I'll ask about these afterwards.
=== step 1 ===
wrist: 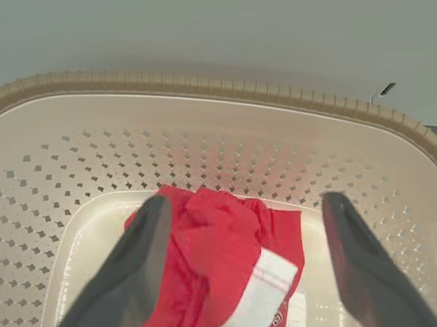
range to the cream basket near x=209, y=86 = 0.209 metres
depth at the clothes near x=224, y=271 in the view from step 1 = 0.229 metres
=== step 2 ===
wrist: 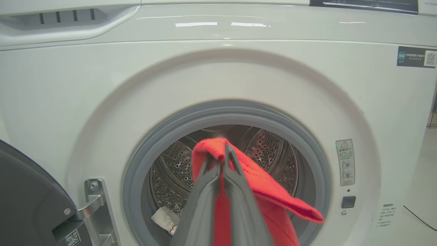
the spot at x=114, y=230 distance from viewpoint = 0.251 metres
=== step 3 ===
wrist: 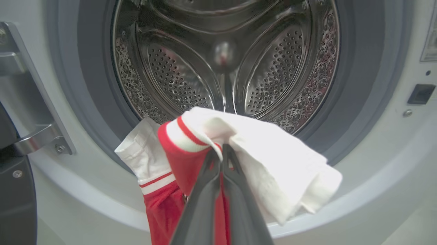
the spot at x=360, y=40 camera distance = 0.164 metres
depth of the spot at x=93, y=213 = 0.231 metres
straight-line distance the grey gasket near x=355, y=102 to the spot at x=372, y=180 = 0.112 metres
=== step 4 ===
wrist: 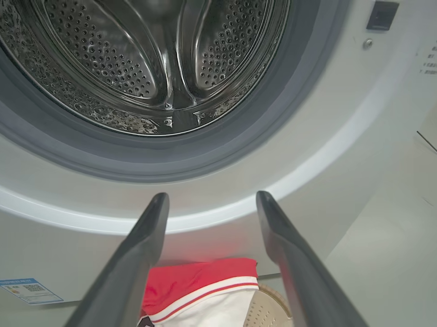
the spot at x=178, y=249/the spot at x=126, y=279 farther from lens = the spot at x=178, y=249
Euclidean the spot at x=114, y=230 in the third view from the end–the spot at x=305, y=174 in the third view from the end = 0.311 metres
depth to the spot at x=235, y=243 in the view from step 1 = 0.246 metres
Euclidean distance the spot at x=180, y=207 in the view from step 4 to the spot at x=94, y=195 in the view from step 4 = 0.104 metres
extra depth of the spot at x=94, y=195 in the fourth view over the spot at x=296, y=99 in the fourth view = 0.036 metres
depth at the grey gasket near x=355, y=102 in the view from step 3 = 0.172 metres
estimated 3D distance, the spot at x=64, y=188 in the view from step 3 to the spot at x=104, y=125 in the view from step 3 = 0.110 metres
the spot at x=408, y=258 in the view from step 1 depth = 0.238 metres
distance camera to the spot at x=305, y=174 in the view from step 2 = 0.273 metres
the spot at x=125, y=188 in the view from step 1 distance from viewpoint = 0.314 metres
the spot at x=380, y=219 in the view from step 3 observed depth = 0.236 metres
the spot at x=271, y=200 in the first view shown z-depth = 0.312 metres
